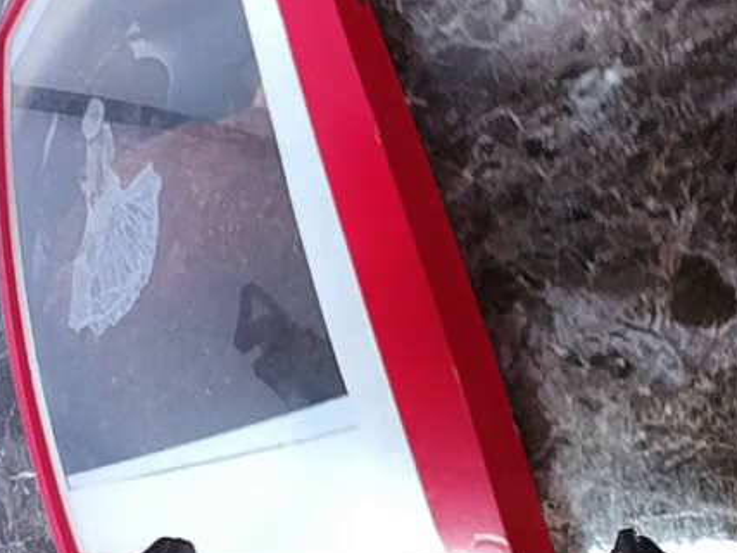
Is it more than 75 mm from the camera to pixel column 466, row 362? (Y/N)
Y.

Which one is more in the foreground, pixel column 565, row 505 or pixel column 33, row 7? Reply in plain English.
The closer one is pixel column 565, row 505.

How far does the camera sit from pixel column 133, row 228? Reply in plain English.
Roughly 247 mm from the viewpoint.

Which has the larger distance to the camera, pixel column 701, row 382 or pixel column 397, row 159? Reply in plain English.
Pixel column 397, row 159 is further.

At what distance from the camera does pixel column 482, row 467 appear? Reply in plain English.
132 mm, roughly.

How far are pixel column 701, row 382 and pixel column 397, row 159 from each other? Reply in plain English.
About 92 mm, straight-line.

